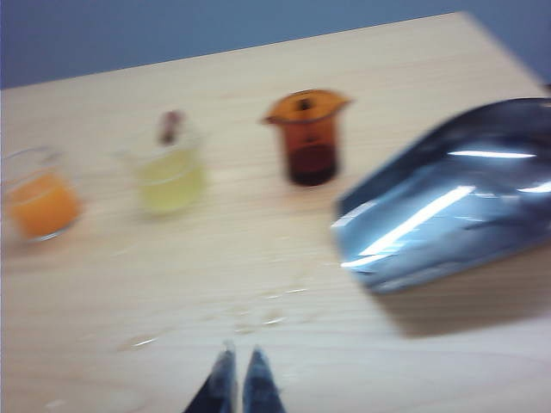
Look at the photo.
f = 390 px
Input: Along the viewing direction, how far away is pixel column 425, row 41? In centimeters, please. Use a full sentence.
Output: From where the picture was taken, pixel column 425, row 41 is about 54.0 centimeters away.
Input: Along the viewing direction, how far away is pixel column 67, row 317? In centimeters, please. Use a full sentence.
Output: From where the picture was taken, pixel column 67, row 317 is about 26.2 centimeters away.
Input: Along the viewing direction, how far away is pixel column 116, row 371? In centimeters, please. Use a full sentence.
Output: From where the picture was taken, pixel column 116, row 371 is about 22.4 centimeters away.
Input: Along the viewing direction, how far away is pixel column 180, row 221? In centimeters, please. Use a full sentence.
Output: From where the picture was taken, pixel column 180, row 221 is about 32.3 centimeters away.
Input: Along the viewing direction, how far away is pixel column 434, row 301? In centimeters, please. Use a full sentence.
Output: From where the picture was taken, pixel column 434, row 301 is about 22.2 centimeters away.
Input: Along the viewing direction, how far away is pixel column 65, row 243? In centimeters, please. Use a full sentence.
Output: From where the picture was taken, pixel column 65, row 243 is about 32.6 centimeters away.
